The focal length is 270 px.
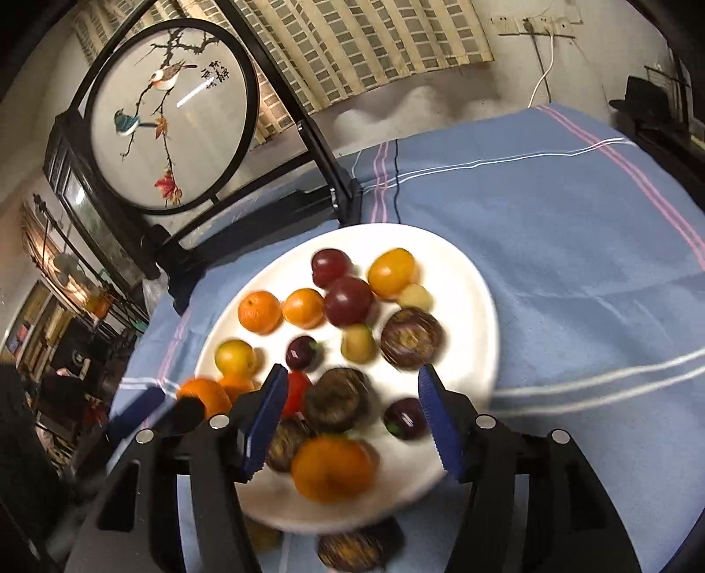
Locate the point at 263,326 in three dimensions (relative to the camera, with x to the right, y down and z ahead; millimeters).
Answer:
(-85, 25, 244)

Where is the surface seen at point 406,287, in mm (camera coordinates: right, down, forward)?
(38, -9, 195)

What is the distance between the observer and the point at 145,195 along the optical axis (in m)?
0.297

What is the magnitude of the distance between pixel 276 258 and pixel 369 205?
0.145 metres

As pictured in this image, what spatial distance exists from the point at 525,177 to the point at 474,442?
302 mm

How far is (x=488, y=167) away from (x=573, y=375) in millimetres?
278

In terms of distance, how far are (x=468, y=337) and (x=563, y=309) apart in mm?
77

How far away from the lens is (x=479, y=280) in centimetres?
15.6

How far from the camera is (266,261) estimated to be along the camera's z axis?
368 millimetres

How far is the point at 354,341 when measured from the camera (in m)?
0.178

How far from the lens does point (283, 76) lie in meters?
0.213

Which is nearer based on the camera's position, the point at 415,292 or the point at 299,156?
the point at 415,292

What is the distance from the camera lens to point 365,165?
42.0cm

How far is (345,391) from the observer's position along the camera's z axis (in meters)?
0.138

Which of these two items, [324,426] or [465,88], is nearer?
[324,426]

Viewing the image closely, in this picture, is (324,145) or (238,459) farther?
(324,145)

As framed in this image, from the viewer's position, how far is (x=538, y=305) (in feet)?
0.518

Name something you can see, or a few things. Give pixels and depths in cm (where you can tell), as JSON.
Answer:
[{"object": "dark round fruit", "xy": [353, 549]}, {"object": "white plate", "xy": [466, 282], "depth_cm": 16.6}]
